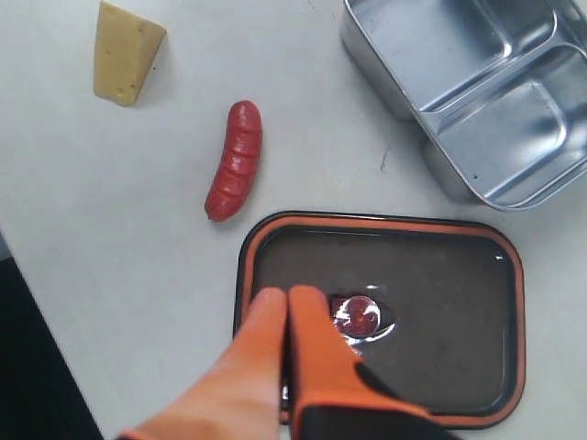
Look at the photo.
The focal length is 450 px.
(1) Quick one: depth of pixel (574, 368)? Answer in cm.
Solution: Its depth is about 36.2 centimetres.
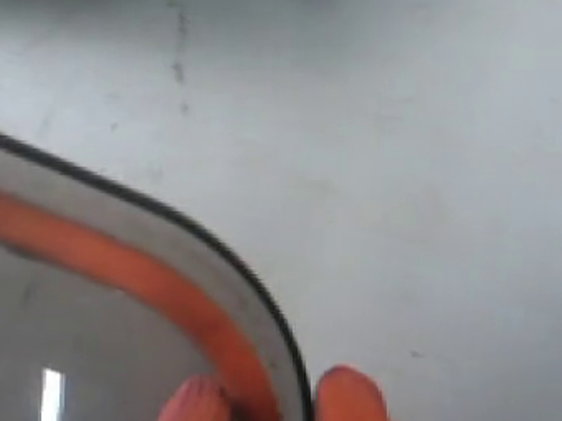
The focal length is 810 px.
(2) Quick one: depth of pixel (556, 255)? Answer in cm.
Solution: Its depth is about 20.6 centimetres.
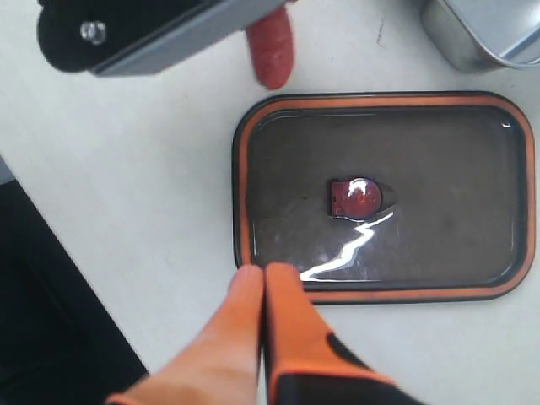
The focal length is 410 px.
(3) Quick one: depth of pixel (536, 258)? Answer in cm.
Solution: Its depth is about 32.2 centimetres.
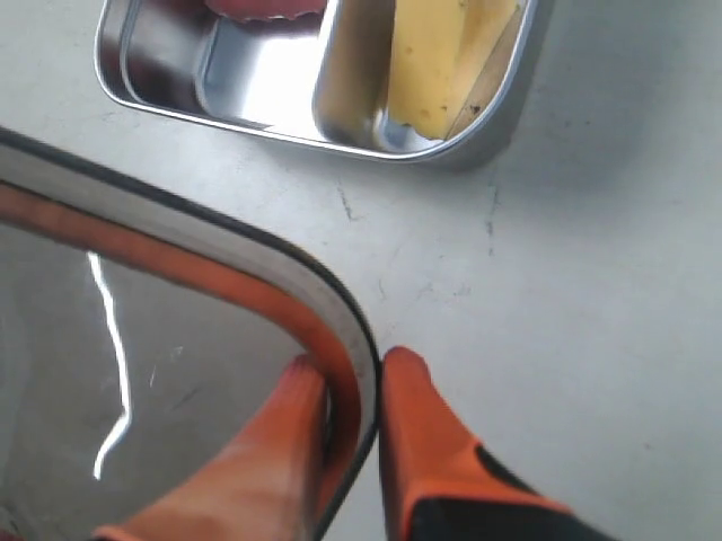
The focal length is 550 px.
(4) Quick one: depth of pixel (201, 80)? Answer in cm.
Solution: Its depth is about 33.0 centimetres.
